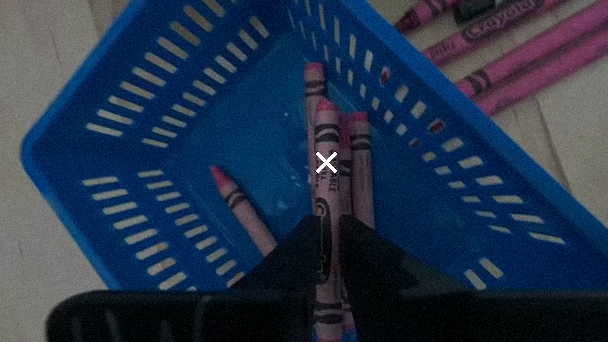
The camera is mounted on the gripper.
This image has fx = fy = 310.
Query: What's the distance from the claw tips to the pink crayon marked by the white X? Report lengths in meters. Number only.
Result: 0.023
